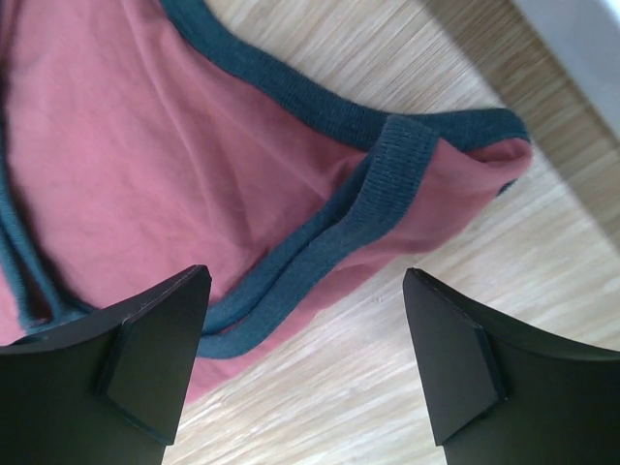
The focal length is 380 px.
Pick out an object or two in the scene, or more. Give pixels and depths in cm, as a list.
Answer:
- dark grey-blue strap [388, 160]: 12.9 cm

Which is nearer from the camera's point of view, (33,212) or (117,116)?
(117,116)

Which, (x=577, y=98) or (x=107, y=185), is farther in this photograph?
(x=107, y=185)

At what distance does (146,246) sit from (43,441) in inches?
5.86

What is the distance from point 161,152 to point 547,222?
170 millimetres

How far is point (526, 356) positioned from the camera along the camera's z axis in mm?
66

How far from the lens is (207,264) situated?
19.6 cm

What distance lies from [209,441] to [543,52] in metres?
0.274

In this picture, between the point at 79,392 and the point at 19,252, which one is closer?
the point at 79,392

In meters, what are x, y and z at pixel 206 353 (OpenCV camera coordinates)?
(-0.057, 0.066, 0.205)

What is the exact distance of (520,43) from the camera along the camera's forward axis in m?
0.128

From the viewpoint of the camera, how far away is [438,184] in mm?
132

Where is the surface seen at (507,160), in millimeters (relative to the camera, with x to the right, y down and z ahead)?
(68, -25, 132)

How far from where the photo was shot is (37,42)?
0.582 feet

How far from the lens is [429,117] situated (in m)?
0.142

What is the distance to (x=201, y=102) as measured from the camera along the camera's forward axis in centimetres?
16.6

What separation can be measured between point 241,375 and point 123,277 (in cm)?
8.8

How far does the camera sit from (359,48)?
14.2 cm
